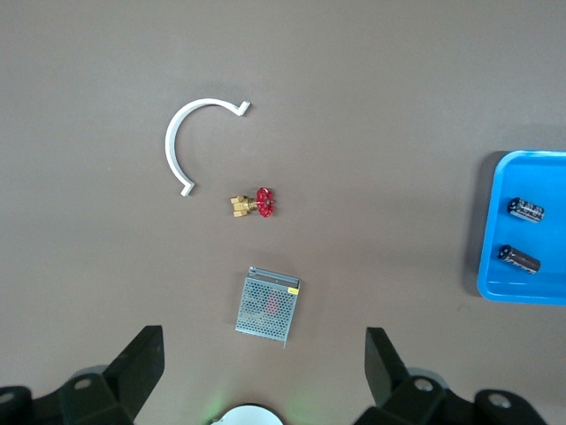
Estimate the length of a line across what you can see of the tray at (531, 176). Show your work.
Real span ≈ 26.4 cm
Edge pixels: (521, 150), (521, 302)
Span in the image = 302 − 150 = 152 px
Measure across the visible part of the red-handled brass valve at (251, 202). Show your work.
Real span ≈ 7.6 cm
Edge pixels: (232, 202), (274, 202)
Span in the image = 274 − 232 = 42 px
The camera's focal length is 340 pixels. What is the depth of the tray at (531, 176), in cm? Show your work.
Distance = focal length × real span ÷ span in the image = 340 × 26.4 ÷ 152 = 59.1 cm
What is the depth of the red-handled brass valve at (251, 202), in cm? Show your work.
Distance = focal length × real span ÷ span in the image = 340 × 7.6 ÷ 42 = 61.5 cm
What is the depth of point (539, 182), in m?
0.584
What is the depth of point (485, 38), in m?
0.547
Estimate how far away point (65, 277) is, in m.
0.687
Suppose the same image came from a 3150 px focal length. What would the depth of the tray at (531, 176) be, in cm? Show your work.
Distance = focal length × real span ÷ span in the image = 3150 × 26.4 ÷ 152 = 547.1 cm
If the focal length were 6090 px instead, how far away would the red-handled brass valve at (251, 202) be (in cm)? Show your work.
Distance = focal length × real span ÷ span in the image = 6090 × 7.6 ÷ 42 = 1102.0 cm
